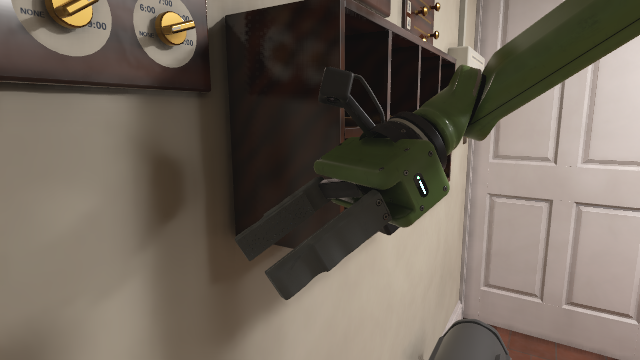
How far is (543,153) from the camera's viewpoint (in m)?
1.993

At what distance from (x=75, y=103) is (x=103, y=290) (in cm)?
18.5

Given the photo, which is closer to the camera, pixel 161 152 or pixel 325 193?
pixel 325 193

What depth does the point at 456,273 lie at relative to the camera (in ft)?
6.948

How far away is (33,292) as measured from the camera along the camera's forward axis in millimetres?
327

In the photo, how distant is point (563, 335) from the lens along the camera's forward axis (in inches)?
81.46

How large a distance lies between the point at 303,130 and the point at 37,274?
294 millimetres

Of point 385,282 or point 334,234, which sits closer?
point 334,234

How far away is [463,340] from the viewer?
1.315 meters

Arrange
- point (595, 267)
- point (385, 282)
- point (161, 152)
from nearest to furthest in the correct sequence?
point (161, 152) → point (385, 282) → point (595, 267)

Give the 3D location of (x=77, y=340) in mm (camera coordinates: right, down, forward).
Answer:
(-233, 154, 362)

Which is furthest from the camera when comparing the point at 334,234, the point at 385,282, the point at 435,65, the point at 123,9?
the point at 385,282

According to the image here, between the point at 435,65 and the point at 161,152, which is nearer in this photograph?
the point at 161,152

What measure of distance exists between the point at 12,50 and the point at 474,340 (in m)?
1.444

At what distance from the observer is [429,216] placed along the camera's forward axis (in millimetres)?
1489

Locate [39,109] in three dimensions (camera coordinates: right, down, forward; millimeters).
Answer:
(-238, -60, 319)

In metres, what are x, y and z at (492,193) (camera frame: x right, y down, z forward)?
(0.989, 0.077, 2.157)

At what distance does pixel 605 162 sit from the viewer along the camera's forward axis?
1.861 m

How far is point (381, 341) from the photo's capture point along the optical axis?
1120 millimetres

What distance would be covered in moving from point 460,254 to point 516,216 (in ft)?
1.224

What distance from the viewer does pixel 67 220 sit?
34.6 cm

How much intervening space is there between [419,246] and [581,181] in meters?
1.121

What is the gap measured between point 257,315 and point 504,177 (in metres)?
1.904
